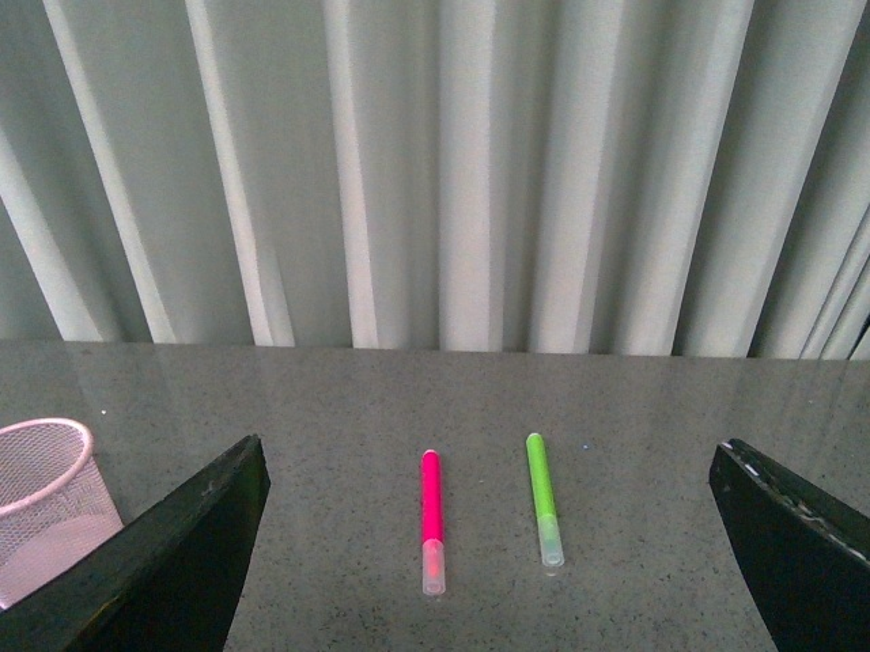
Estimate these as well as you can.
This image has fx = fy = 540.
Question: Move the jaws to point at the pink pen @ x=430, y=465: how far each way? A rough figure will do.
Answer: left 1cm and down 26cm

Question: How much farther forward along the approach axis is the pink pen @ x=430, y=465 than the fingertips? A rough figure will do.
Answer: 27cm

